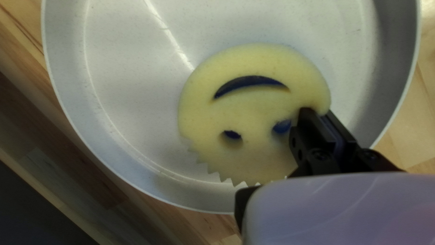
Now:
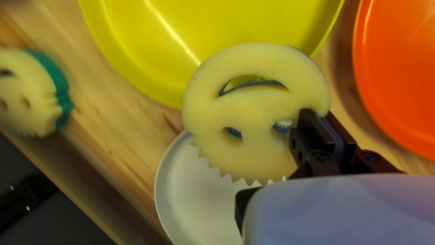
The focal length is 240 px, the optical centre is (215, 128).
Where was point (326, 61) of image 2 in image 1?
out of view
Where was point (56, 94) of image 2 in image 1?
out of view
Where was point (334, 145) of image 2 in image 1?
on the gripper
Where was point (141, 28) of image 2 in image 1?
out of view
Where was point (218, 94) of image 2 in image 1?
moved
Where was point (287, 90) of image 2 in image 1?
moved
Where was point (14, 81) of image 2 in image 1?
out of view
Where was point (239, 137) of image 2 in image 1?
moved
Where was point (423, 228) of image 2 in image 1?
on the gripper
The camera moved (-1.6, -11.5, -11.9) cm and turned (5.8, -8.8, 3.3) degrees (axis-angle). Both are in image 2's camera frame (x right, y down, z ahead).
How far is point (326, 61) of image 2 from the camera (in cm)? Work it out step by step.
Match in image 1: out of view, so can't triangulate
Depth by eye ≈ 23.8 cm
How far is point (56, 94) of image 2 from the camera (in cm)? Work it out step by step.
Match in image 1: out of view, so can't triangulate
Depth by eye ≈ 28.9 cm
